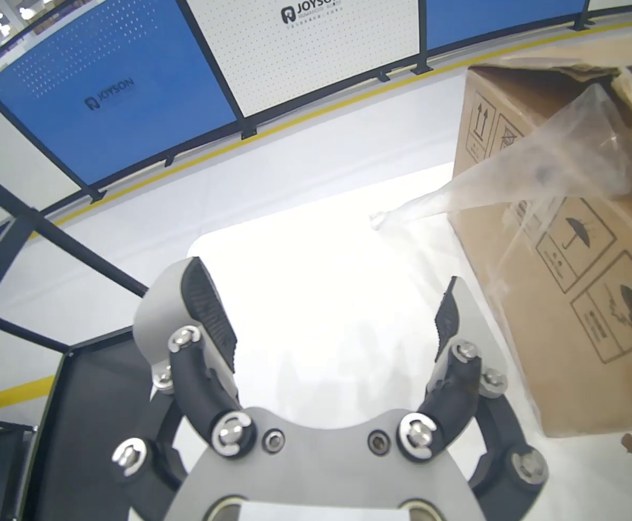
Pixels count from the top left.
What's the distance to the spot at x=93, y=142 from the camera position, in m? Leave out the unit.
1.78
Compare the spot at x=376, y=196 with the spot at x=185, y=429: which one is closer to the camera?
spot at x=185, y=429
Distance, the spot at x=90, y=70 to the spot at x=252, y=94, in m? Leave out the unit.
1.01
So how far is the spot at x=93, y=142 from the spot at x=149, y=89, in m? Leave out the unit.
0.59
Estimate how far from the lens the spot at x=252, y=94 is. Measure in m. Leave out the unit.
1.85
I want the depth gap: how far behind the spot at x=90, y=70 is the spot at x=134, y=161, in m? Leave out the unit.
0.48
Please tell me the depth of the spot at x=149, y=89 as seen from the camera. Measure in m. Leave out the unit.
1.65
